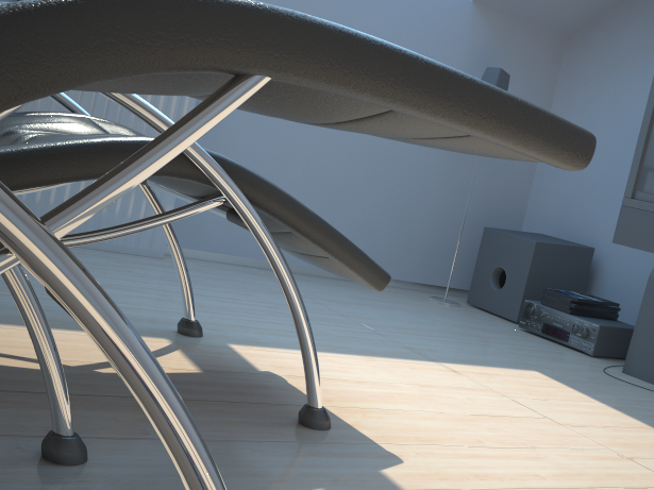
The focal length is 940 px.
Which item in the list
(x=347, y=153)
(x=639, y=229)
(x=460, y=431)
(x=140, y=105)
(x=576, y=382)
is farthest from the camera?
(x=347, y=153)

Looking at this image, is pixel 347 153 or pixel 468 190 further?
pixel 468 190

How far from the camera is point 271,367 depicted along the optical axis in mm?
2551

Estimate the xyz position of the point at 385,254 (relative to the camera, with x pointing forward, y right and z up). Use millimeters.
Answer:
(4771, 298, -49)

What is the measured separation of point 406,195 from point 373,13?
91cm

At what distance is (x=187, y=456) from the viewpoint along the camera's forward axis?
0.84 metres

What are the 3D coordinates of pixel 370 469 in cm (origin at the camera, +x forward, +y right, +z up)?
(187, 9, -45)

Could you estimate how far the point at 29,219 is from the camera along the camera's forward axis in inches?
29.3

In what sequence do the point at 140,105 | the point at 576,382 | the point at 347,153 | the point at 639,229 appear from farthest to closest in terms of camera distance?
the point at 347,153, the point at 639,229, the point at 576,382, the point at 140,105

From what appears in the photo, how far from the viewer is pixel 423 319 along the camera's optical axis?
397 centimetres

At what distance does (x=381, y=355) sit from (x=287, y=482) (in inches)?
52.6

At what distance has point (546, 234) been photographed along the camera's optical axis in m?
5.01

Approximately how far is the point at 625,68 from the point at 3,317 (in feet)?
11.1

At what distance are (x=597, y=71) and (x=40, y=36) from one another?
447 centimetres

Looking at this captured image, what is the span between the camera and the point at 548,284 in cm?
449

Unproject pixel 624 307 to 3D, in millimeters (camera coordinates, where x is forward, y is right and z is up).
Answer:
(4466, 1442, -304)

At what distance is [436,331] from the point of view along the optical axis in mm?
3736

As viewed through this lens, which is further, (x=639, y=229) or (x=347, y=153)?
(x=347, y=153)

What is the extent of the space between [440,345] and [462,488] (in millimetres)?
1570

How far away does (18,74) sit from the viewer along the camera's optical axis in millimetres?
758

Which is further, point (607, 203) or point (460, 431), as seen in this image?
point (607, 203)

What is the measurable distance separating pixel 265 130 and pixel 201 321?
157cm

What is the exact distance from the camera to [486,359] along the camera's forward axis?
3341 millimetres
